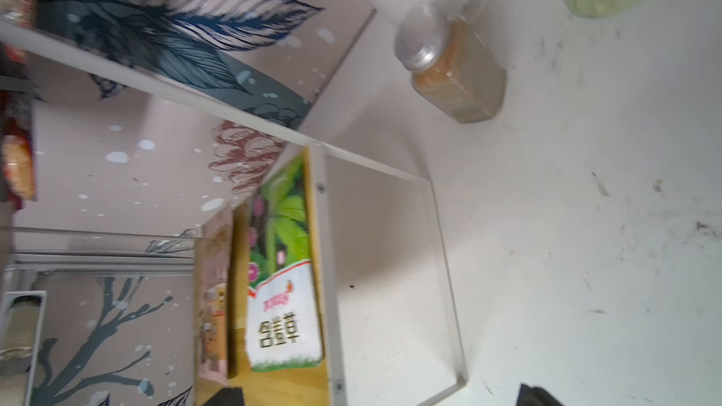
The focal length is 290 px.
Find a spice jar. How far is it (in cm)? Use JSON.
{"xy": [459, 77], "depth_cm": 23.3}
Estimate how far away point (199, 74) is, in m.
0.486
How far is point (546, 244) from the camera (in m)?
0.252
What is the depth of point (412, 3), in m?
0.280
